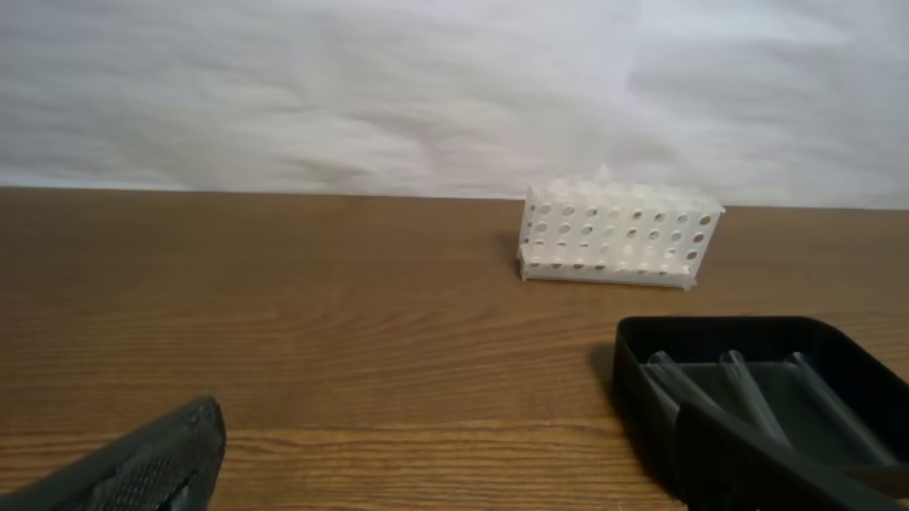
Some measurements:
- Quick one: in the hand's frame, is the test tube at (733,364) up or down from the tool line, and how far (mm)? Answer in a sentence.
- You'd move 167 mm down.
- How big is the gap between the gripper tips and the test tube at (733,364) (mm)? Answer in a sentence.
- It measures 361 mm.
